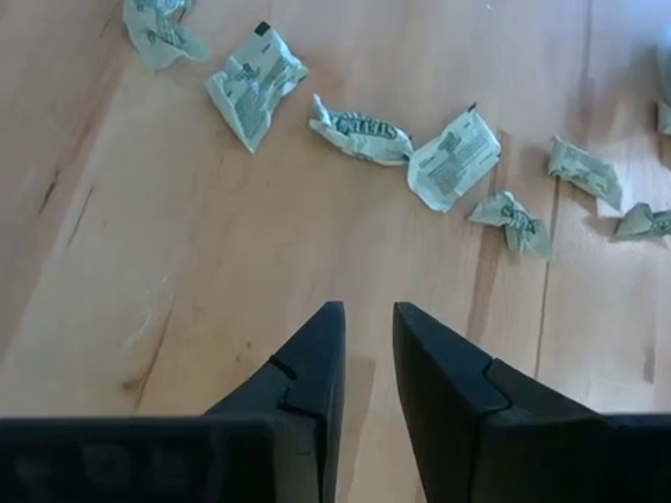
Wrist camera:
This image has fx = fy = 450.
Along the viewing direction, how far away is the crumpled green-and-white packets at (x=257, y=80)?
19.4 centimetres.
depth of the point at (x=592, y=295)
25.1 centimetres.
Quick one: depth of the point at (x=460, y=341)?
8.4 centimetres.
